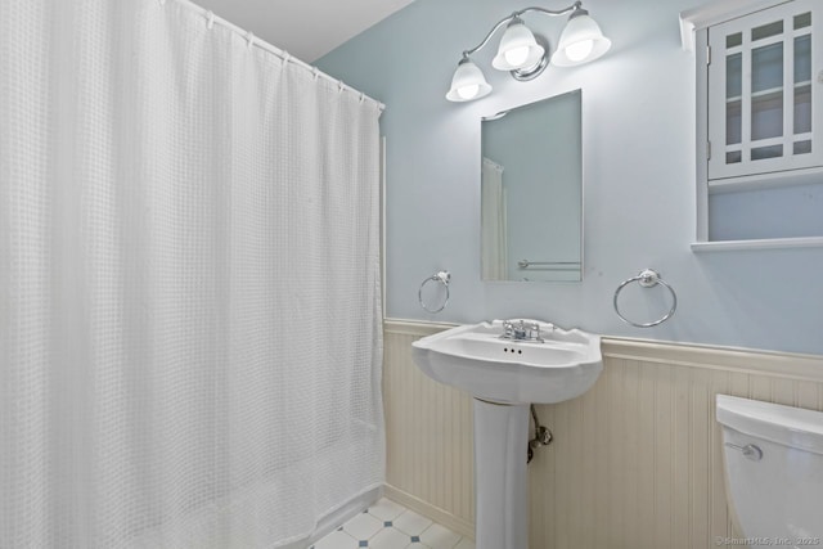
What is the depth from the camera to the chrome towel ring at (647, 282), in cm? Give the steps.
Edge pixels: (612, 298), (677, 298)
True size across the line of sight: about 19.6 cm
Size in the image = 677 - 612 = 65 px
Focal length: about 370 px
Distance = focal length * true size / size in the image = 370 * 19.6 / 65 = 111.6 cm
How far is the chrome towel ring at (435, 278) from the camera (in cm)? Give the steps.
Edge pixels: (436, 272), (436, 313)
True size across the line of sight: about 17.4 cm
Size in the image = 313 - 272 = 41 px
Distance = focal length * true size / size in the image = 370 * 17.4 / 41 = 157.0 cm
